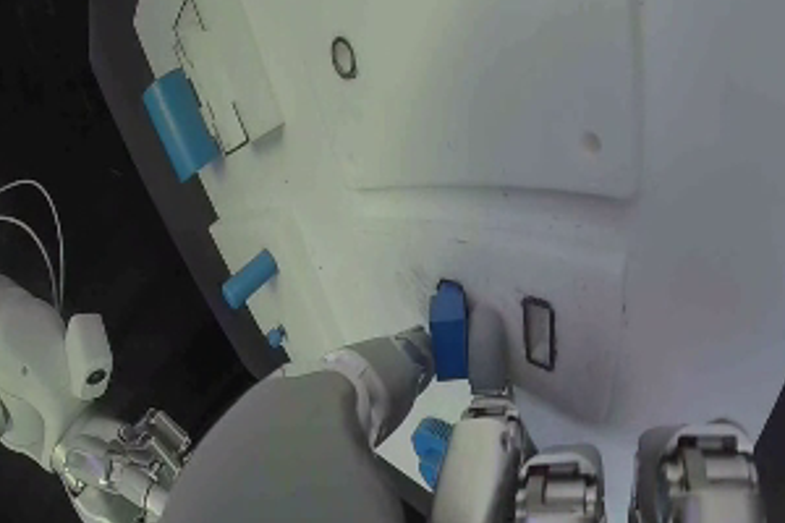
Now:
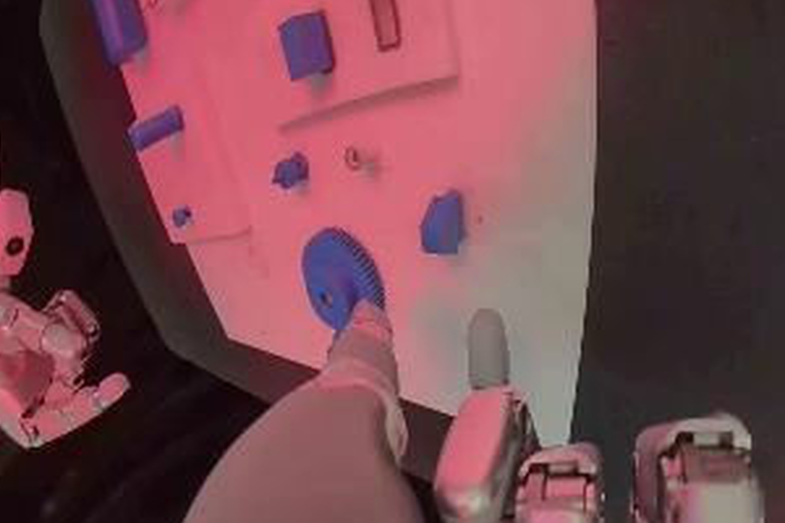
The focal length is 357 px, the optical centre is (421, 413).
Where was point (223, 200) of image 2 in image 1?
[325, 346]
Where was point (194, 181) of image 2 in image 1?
[290, 318]
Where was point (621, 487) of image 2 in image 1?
out of view
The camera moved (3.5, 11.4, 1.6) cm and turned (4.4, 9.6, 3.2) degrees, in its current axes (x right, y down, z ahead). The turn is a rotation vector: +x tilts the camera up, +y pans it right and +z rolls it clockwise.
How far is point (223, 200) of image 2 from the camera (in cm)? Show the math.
In image 1: (325, 346)
Lens distortion: too large to triangulate
Estimated depth ≈ 22.6 cm
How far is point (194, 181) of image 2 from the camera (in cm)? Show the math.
In image 1: (290, 318)
Lens distortion: too large to triangulate
Estimated depth ≈ 22.9 cm
